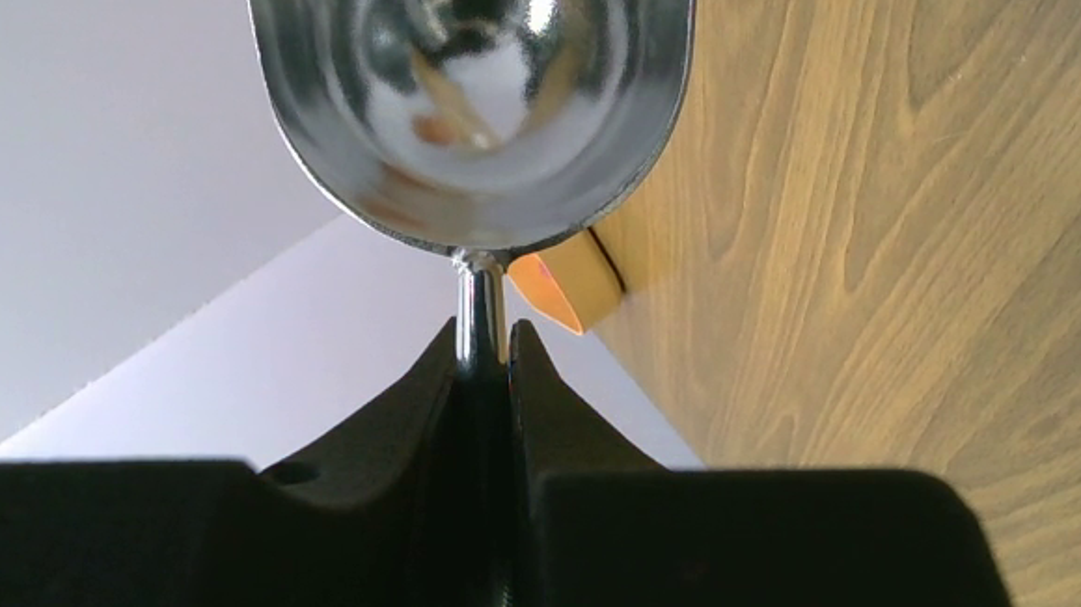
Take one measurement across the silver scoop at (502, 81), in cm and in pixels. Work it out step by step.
Actual size ≈ 6.0 cm
Edge pixels: (267, 81), (684, 81)
Size in the image = 684 - 267 = 417 px
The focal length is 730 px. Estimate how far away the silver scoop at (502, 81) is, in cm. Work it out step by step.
Distance from the camera = focal length * actual size / size in the image = 730 * 6.0 / 417 = 10.5 cm
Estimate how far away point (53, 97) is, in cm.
61.3
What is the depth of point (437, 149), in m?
0.11
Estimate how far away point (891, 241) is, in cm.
23.1
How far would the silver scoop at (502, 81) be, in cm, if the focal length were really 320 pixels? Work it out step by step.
Distance from the camera = focal length * actual size / size in the image = 320 * 6.0 / 417 = 4.6 cm
